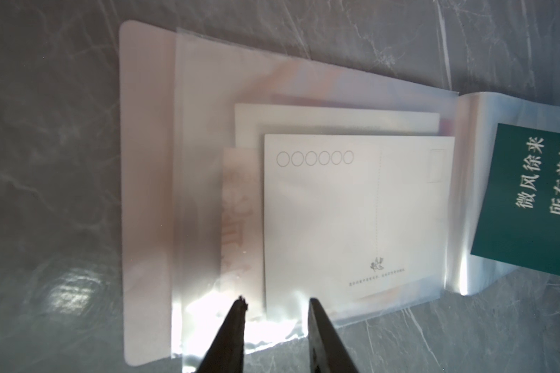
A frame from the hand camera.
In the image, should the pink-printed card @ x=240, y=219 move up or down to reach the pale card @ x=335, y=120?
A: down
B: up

B

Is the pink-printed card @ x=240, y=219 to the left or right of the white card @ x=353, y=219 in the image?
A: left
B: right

A

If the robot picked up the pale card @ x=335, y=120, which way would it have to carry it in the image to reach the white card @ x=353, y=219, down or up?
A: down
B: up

A

